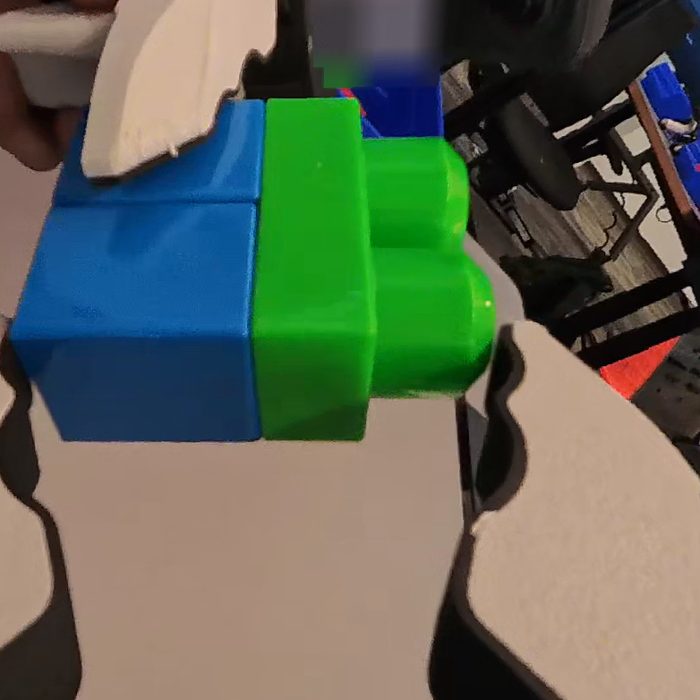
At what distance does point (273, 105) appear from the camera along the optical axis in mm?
143

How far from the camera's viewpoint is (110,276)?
4.39 inches

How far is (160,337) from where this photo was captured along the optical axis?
0.105 metres

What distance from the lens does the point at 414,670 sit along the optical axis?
1.506ft
